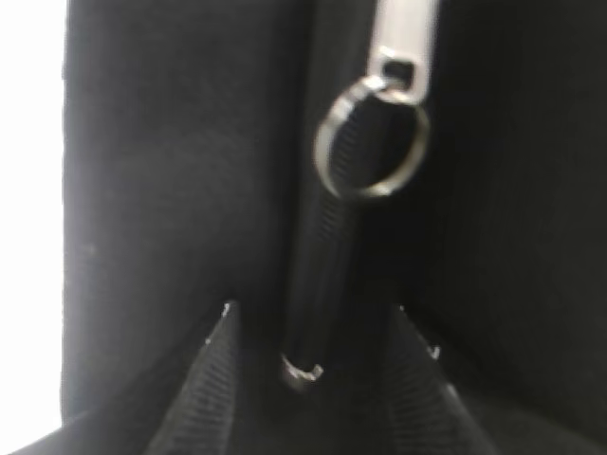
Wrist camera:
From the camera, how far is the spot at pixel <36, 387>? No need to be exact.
5 in
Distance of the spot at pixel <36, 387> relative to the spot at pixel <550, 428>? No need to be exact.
5 in
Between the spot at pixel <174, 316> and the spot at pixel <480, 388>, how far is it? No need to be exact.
3 in
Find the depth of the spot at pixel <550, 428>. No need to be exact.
3 in
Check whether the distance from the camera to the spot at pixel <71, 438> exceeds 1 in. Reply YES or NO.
YES
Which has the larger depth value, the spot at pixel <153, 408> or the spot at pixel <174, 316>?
The spot at pixel <174, 316>
